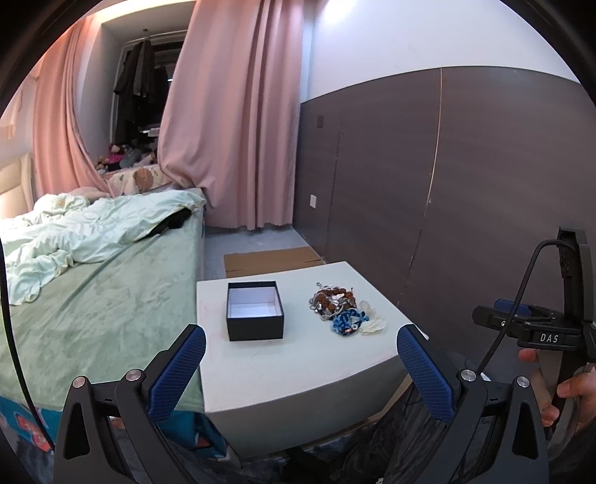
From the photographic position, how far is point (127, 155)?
1786 millimetres

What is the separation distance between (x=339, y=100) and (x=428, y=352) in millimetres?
1513

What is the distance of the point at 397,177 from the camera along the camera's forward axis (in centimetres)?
89.1

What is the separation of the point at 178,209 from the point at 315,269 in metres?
0.691

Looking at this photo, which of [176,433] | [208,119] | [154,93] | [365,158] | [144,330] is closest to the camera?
[176,433]

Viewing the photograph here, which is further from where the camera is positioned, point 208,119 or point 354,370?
point 208,119

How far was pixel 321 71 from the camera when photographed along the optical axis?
1354 millimetres

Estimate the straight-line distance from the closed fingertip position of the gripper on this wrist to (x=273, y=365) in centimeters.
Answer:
27.9

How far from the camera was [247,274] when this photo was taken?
144.1 cm

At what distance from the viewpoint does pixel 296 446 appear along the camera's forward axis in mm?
512

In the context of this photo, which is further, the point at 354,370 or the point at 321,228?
the point at 321,228

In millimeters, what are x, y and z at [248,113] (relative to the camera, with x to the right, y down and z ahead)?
(-401, -1136, 1506)

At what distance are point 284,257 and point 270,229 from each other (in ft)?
1.803

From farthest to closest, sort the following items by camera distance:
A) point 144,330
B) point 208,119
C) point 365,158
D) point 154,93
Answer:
point 154,93 > point 208,119 > point 365,158 > point 144,330

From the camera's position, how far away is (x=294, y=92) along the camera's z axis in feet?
5.087

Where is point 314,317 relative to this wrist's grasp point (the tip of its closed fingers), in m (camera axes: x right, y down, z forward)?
(0.031, 0.093, 0.355)

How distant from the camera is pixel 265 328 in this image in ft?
1.319

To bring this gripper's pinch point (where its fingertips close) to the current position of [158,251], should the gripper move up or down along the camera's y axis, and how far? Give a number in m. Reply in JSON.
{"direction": "up", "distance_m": 0.058}

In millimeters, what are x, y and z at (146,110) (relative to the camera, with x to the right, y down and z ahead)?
(-1622, -1568, 1645)

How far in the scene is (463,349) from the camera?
62.4 centimetres

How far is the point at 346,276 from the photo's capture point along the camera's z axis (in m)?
0.637

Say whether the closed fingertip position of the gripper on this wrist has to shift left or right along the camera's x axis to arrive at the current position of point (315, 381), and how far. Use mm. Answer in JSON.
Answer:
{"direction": "right", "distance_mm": 25}

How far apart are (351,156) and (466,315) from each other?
3.253 feet

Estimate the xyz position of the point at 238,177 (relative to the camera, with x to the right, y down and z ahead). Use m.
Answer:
(-0.503, -0.673, 1.767)

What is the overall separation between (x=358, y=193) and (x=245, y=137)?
3.467 feet

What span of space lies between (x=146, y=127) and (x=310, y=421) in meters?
2.727

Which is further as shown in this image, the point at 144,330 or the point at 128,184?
the point at 128,184
